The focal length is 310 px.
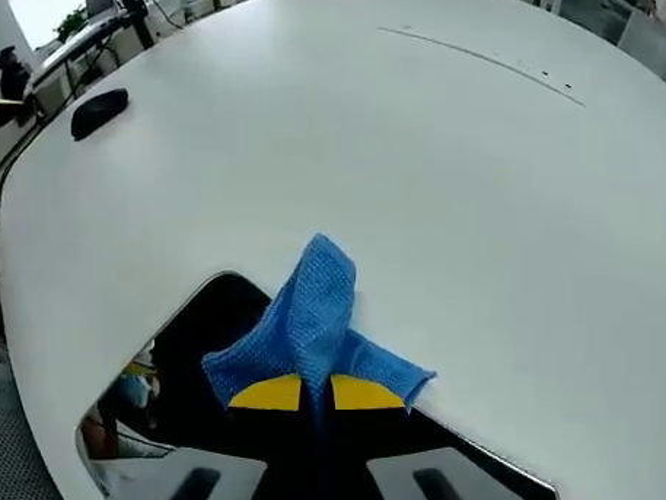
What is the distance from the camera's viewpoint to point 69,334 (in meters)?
0.15

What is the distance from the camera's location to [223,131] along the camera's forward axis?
0.24 meters

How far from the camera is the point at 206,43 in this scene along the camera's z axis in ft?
1.35

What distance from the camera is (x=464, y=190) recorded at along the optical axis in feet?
0.62

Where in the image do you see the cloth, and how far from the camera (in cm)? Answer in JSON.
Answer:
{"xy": [309, 330], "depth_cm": 10.5}

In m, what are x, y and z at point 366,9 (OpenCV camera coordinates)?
(0.076, -0.431, 0.428)

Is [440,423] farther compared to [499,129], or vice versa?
[499,129]

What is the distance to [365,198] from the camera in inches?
7.50

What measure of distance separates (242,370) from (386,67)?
0.32 m

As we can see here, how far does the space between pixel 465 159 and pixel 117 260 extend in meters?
0.26

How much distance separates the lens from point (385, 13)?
0.41 meters

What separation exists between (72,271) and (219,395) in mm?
178

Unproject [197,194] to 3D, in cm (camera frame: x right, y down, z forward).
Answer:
(-9.8, -4.0, 20.6)

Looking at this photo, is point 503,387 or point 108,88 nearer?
point 503,387

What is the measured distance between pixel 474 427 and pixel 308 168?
189mm

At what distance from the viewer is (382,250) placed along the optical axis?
0.559 feet

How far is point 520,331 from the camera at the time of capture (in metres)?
0.14

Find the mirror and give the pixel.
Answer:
[188,349]

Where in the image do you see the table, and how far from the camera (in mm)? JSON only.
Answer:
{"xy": [429, 177], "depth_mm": 197}

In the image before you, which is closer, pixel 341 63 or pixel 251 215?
pixel 251 215
